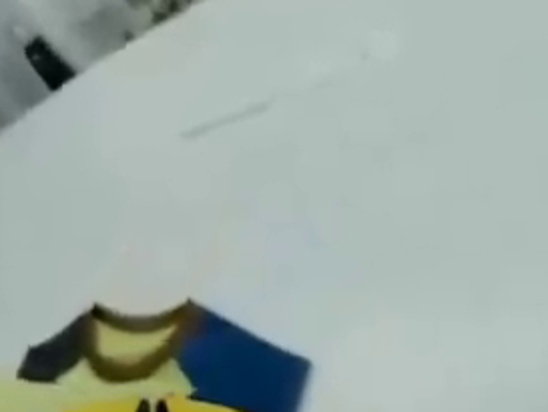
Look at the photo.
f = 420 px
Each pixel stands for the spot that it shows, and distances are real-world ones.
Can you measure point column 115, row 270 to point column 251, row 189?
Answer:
Looks like 174 mm.
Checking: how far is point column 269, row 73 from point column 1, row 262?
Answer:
Around 539 mm.
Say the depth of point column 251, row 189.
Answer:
About 417 mm.
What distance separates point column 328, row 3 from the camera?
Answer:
The camera is 616 mm from point column 328, row 3.
